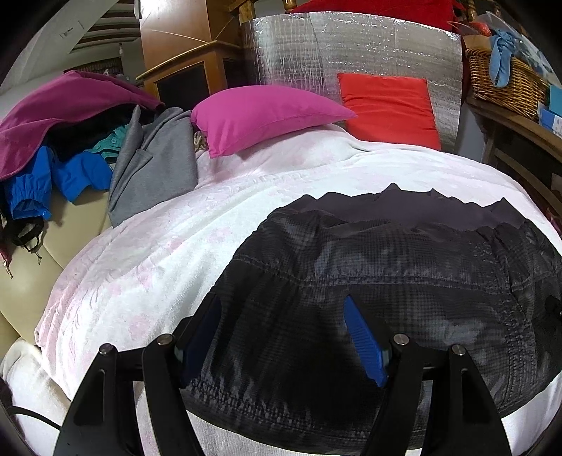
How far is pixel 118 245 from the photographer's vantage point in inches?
14.29

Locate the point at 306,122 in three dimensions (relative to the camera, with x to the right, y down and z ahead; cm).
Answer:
(6.6, -30.0, 48.2)

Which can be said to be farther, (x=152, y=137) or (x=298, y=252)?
(x=152, y=137)

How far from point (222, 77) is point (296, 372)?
960 mm

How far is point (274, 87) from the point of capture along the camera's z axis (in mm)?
477

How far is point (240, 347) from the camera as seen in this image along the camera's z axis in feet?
0.448

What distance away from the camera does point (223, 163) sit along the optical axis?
55.4 cm

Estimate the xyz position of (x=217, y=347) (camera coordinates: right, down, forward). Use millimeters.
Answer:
(-45, 76, 137)

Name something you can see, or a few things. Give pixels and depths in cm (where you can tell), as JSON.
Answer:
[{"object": "red cushion", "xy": [386, 109], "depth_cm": 63.7}, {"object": "silver foil panel", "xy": [351, 46]}, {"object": "wicker basket", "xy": [506, 84]}, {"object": "bed", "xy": [148, 267], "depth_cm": 28.9}, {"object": "pink pillow", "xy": [263, 119], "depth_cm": 42.6}, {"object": "dark checked jacket", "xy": [404, 281], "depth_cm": 13.9}]

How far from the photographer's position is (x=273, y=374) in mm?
121

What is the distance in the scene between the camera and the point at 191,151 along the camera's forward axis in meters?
0.528

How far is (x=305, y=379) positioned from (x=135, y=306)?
0.245m

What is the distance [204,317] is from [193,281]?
0.597 ft

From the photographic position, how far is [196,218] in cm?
36.9

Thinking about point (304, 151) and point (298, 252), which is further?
point (304, 151)

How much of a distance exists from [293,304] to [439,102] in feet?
3.613

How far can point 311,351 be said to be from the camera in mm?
129

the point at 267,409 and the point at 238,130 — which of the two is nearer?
the point at 267,409
